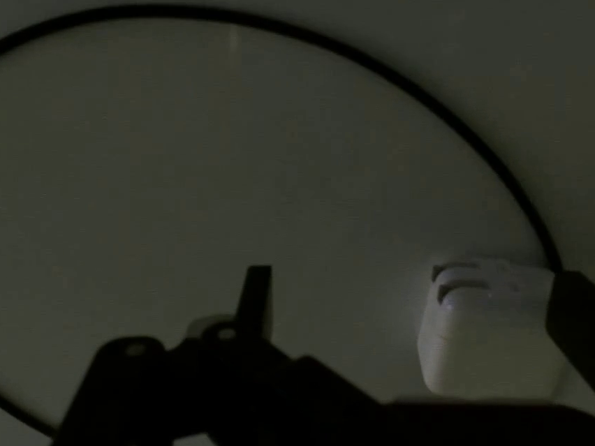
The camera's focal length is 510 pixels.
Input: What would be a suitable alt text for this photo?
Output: A dim view past dark gripper fingers shows a pale, round-cornered object on a plain surface with a curved black line.
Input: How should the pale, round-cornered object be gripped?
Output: Gently, by its opposite sides
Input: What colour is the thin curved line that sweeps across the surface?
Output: Black
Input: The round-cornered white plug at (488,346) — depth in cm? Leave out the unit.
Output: 17.7
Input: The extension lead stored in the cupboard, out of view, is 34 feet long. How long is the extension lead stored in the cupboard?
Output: 34 feet
